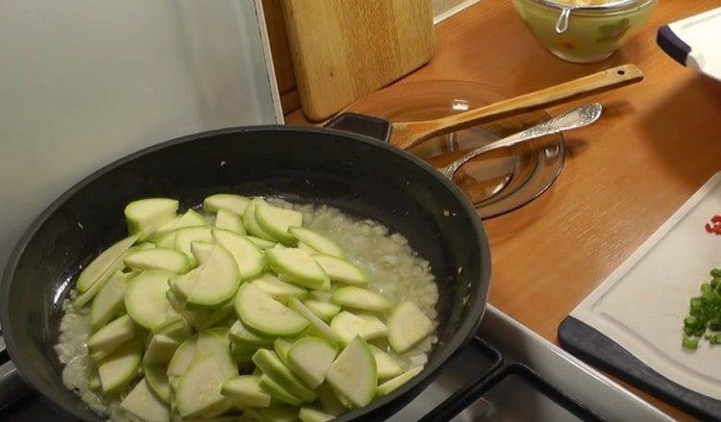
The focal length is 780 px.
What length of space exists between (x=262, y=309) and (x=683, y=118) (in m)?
0.64

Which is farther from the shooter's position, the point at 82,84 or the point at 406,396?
the point at 82,84

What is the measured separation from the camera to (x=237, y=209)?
30.4 inches

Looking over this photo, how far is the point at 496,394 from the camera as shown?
0.67 metres

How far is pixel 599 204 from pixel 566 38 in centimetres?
27

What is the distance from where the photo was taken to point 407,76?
1098 millimetres

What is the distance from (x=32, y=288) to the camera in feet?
2.20

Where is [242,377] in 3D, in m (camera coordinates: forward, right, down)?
(0.59, -0.09, 0.12)

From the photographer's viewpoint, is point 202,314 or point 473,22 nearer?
point 202,314

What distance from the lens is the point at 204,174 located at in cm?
79

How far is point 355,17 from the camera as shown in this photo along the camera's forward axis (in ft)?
3.20

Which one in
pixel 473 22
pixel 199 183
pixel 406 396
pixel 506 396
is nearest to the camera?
pixel 406 396

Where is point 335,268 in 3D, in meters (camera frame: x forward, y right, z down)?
(0.69, -0.02, 0.05)

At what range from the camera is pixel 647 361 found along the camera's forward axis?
26.9 inches

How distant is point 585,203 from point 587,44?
0.88 feet

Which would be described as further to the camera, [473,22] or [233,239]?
[473,22]

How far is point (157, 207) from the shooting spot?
74 centimetres

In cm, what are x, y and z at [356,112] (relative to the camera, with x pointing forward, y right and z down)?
(92, -1, -12)

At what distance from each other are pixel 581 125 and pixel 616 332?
0.31 m

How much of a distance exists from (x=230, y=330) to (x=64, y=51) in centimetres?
28

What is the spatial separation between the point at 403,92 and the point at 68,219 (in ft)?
1.61

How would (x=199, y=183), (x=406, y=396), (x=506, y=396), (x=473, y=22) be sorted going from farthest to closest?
1. (x=473, y=22)
2. (x=199, y=183)
3. (x=506, y=396)
4. (x=406, y=396)

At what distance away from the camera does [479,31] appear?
3.89 feet
